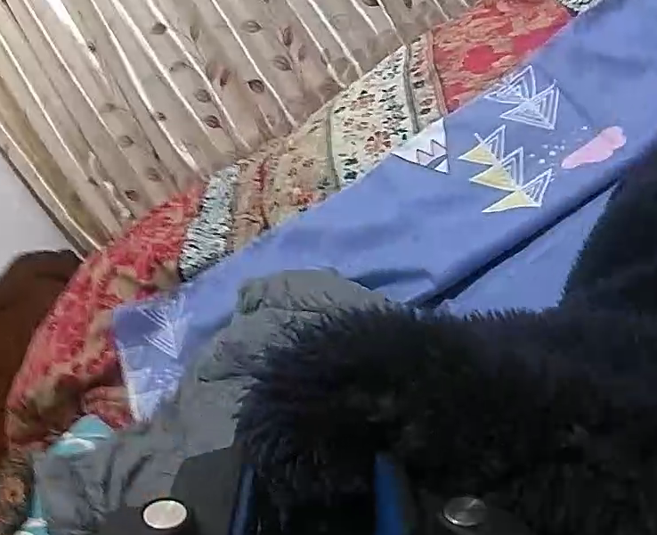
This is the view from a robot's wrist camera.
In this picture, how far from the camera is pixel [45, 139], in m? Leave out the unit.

1.371

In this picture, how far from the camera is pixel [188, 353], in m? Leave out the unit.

0.764

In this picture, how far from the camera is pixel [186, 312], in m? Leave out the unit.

0.798

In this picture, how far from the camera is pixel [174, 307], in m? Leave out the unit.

0.809

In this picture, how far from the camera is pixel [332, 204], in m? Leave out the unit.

0.734

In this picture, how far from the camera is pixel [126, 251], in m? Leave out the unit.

0.885

